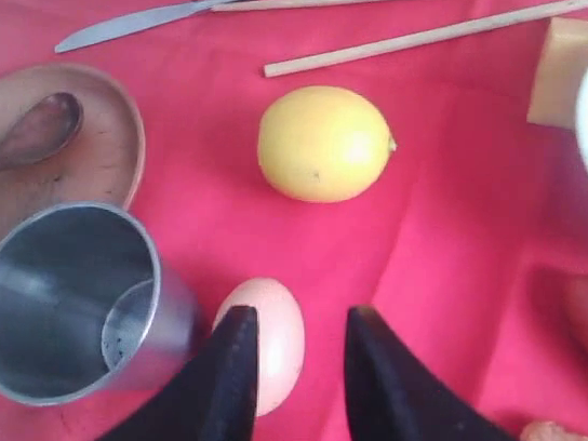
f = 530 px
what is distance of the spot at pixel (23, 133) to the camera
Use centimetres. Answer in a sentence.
From the viewpoint of this photo, the spot at pixel (23, 133) is 32.5cm away.
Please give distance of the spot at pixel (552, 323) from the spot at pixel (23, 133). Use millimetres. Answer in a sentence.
The actual distance between the spot at pixel (552, 323) and the spot at pixel (23, 133) is close to 308mm.
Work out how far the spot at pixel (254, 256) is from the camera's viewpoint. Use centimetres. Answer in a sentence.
From the viewpoint of this photo, the spot at pixel (254, 256) is 28.2cm away.
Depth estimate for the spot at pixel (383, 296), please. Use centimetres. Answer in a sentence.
The depth of the spot at pixel (383, 296) is 26.1cm.
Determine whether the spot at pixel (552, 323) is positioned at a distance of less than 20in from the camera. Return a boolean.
True
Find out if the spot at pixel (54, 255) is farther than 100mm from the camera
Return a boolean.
True
